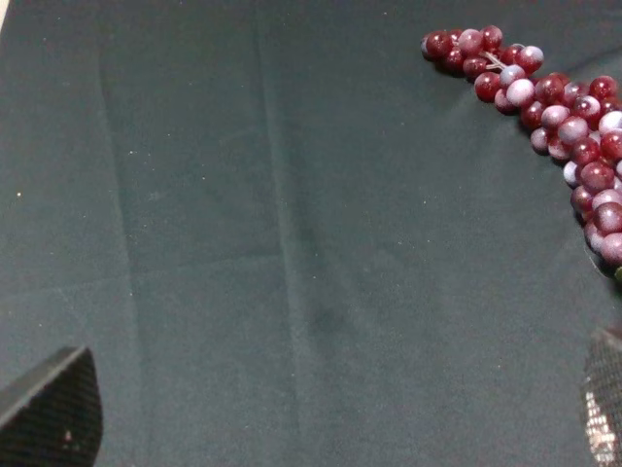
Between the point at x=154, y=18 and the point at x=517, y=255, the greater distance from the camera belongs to the point at x=154, y=18.
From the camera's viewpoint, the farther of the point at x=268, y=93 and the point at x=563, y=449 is the point at x=268, y=93.
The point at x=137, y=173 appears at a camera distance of 43.3cm.
